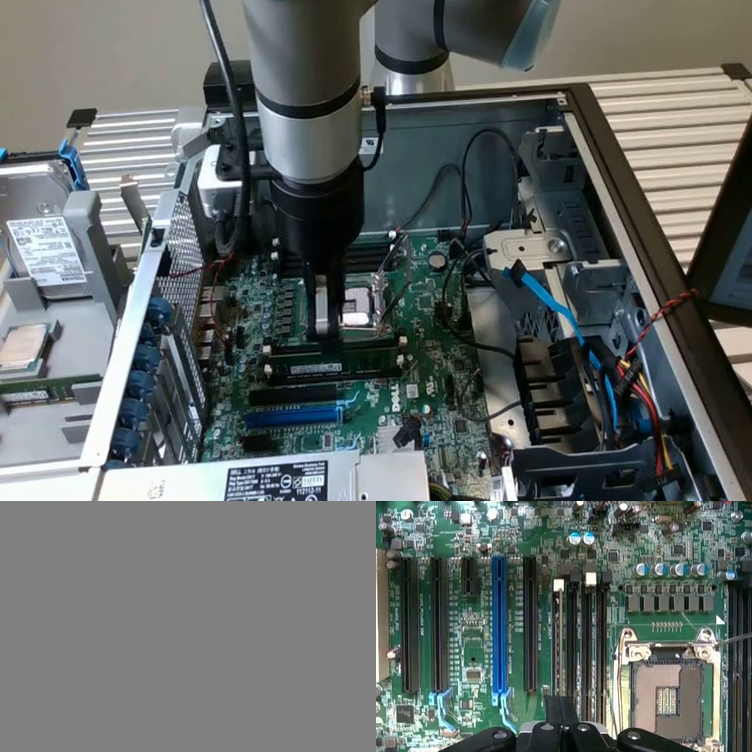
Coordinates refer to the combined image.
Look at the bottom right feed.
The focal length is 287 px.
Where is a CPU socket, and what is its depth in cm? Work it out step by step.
Pixel: (669, 696)
Edges: (614, 692), (720, 691)
Span in the image = sqrt((720 - 614)^2 + (692 - 691)^2) = 106 px
Actual span: about 7.7 cm
Depth = focal length * actual span / span in the image = 287 * 7.7 / 106 = 20.8 cm
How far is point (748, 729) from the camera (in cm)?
20.2
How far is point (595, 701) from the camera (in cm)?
20.0
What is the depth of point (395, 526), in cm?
19.7
